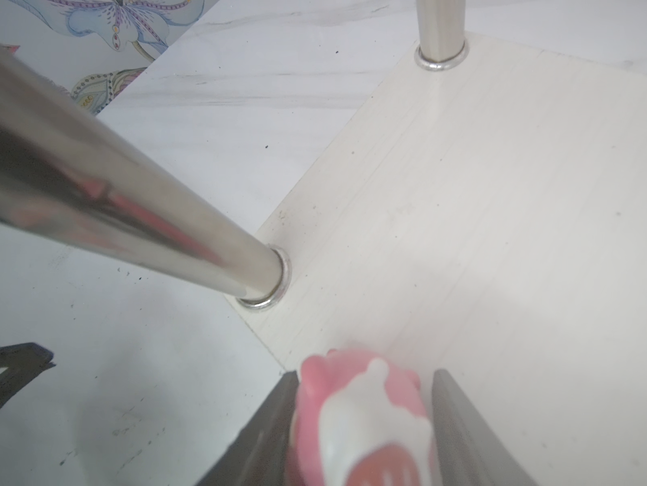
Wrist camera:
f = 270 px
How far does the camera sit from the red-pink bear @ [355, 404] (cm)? 6.8
